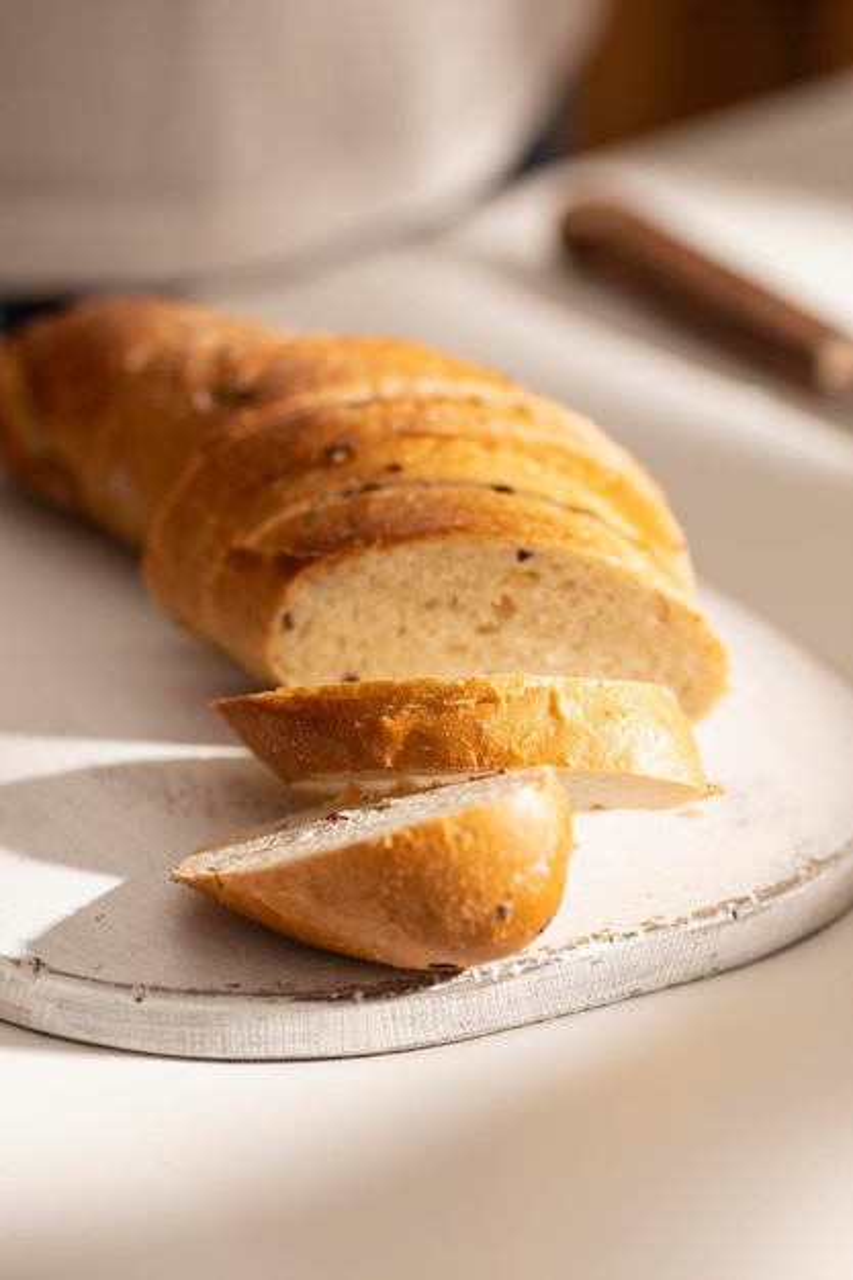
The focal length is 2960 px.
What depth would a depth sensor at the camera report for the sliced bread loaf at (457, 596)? ~52.0 cm
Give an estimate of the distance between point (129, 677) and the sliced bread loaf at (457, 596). ~7.0 cm
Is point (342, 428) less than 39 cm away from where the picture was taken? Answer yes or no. No
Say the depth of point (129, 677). ~55.0 cm
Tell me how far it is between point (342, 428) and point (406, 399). ~1.5 cm
